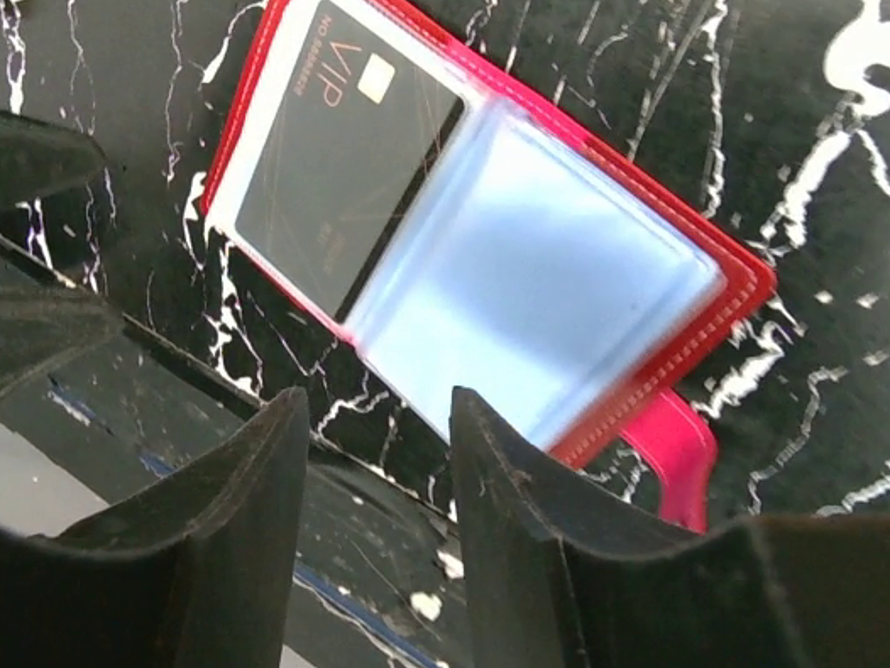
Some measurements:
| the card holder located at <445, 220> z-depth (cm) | 18.9 |
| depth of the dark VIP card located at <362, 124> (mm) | 191 |
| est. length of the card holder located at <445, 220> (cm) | 15.7 |
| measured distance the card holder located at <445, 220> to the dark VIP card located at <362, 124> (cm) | 3.7 |
